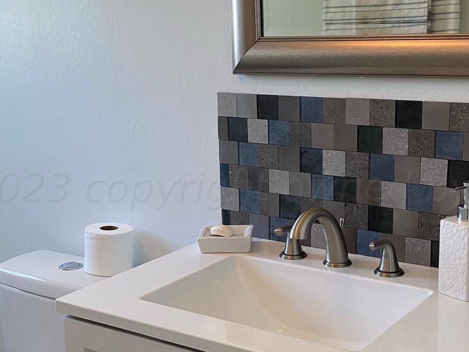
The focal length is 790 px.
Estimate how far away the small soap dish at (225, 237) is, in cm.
160.3
